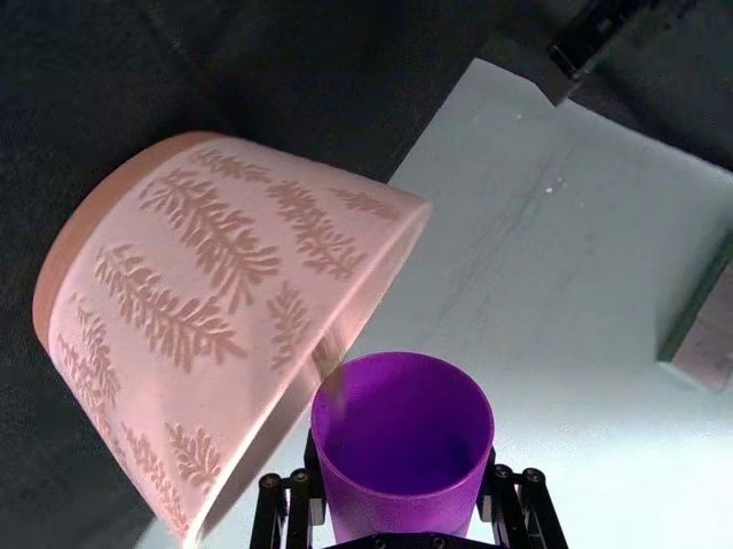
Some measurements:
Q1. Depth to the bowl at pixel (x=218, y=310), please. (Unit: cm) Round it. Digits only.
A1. 10

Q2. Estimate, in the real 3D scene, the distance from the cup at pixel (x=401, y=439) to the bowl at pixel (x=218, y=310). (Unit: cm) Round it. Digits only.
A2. 9

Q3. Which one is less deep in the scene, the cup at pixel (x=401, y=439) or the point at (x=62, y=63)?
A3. point at (x=62, y=63)

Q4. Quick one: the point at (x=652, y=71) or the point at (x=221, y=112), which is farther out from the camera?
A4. point at (x=652, y=71)

